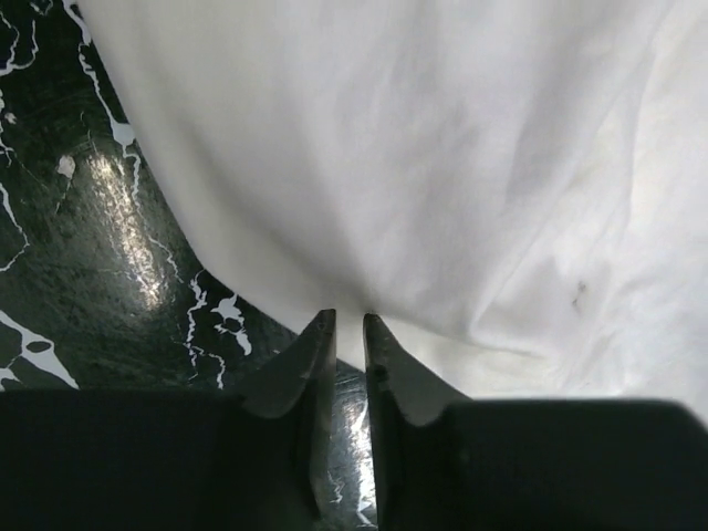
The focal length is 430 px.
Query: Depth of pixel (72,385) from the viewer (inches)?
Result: 6.3 inches
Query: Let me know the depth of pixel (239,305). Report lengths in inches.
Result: 6.6 inches
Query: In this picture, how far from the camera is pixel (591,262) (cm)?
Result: 16.5 centimetres
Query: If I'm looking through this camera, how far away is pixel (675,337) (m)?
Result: 0.212 metres
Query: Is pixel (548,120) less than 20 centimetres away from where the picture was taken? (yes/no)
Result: yes
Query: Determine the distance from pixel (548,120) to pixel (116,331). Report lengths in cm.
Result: 15.9 centimetres
